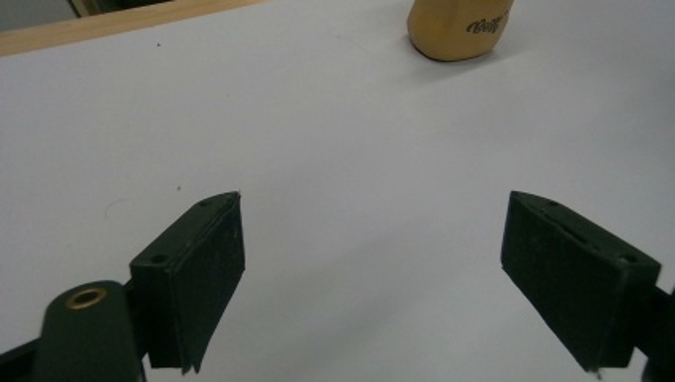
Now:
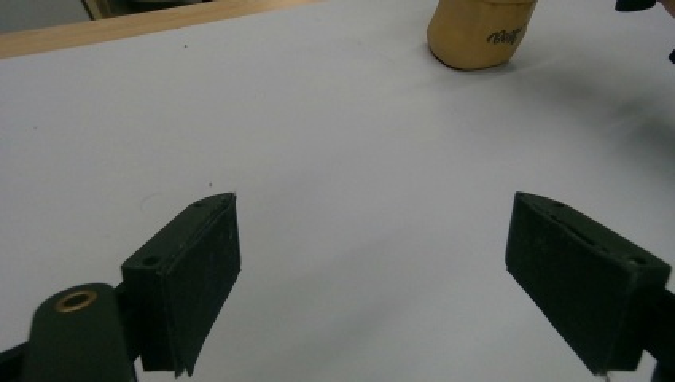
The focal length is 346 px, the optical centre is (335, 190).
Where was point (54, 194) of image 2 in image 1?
[19, 205]
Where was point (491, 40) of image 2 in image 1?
[471, 30]
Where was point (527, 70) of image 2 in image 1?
[511, 60]
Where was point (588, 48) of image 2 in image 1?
[574, 34]
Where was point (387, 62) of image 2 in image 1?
[367, 56]
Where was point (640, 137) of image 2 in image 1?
[626, 126]
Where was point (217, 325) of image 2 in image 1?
hidden
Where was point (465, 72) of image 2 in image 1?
[447, 63]
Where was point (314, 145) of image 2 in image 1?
[289, 145]
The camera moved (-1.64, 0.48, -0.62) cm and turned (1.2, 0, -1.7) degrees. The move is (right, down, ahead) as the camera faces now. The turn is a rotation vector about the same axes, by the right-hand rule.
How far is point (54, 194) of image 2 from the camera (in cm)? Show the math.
Same point in image 1: (19, 205)
Lens distortion: small
With the camera's turn undone = (19, 205) rotated by (-1.2, 0, 1.7) degrees = (18, 203)
Disparity in x = 18 - 54 = -36 px
Pixels from centre = 18 - 335 = -317 px
Depth = (focal length · move right - pixels from centre · move ahead) / disparity = (346 · (-1.64) - (-317) · (-0.62)) / (-36) = (-567.44 - 196.54) / (-36) = -763.98 / (-36) = 21.2 cm
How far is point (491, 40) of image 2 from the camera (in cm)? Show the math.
Same point in image 1: (471, 30)
Lens distortion: small
With the camera's turn undone = (471, 30) rotated by (-1.2, 0, 1.7) degrees = (474, 43)
Disparity in x = 474 - 491 = -17 px
Pixels from centre = 474 - 335 = 139 px
Depth = (focal length · move right - pixels from centre · move ahead) / disparity = (346 · (-1.64) - 139 · (-0.62)) / (-17) = (-567.44 - (-86.18)) / (-17) = -481.26 / (-17) = 28.3 cm
